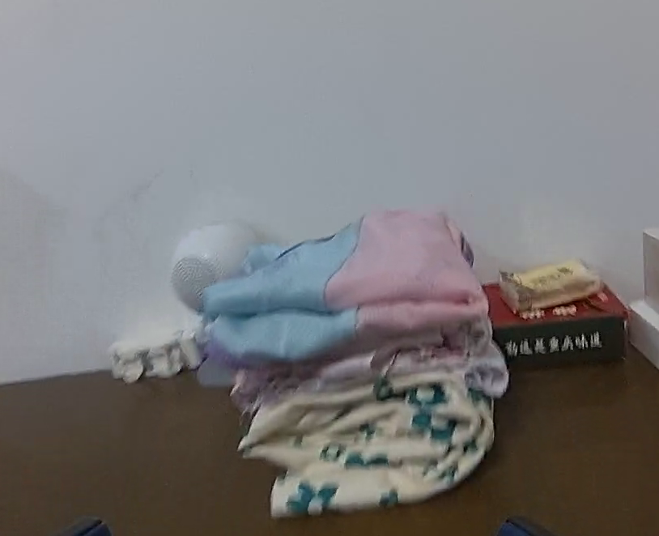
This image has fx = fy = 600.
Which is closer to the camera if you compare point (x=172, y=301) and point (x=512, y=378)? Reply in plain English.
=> Depth-wise, of point (x=172, y=301) and point (x=512, y=378), the nearer is point (x=512, y=378).
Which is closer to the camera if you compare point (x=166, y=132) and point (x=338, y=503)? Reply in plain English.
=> Depth-wise, of point (x=166, y=132) and point (x=338, y=503), the nearer is point (x=338, y=503).
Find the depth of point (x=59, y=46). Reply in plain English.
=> Point (x=59, y=46) sits 21 inches from the camera.
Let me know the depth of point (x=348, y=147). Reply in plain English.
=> As far as I can tell, point (x=348, y=147) is 20 inches from the camera.
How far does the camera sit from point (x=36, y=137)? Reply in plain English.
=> From the viewpoint of this photo, point (x=36, y=137) is 23 inches away.
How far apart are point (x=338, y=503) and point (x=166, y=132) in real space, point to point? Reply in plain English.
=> A string stretched from point (x=338, y=503) to point (x=166, y=132) would measure 15 inches.
